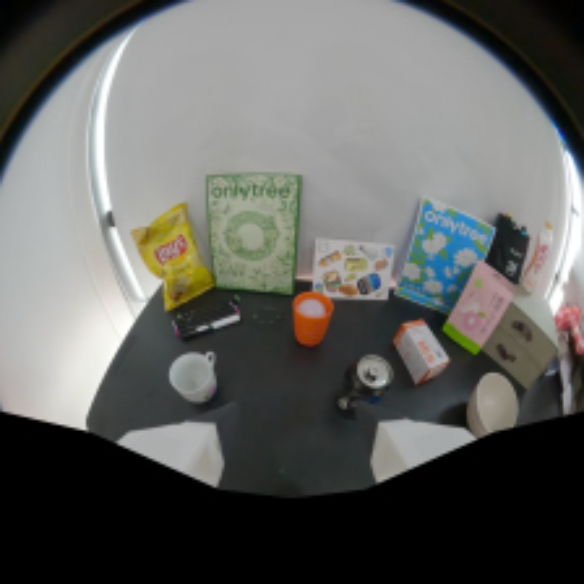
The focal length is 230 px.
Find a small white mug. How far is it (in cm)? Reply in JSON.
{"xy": [191, 376], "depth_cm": 35.4}
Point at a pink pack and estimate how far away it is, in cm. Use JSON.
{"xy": [481, 288], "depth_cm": 39.3}
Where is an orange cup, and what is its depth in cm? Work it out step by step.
Position in the image: (308, 332)
Edge pixels: (312, 293), (312, 345)
Span in the image = 345 − 293 = 52 px
Actual span ≈ 10.3 cm
Depth = focal length × actual span / span in the image = 230 × 10.3 / 52 = 45.6 cm
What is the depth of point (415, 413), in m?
0.331
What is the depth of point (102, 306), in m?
0.500
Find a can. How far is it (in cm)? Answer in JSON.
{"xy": [368, 379], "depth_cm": 28.2}
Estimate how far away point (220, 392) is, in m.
0.363
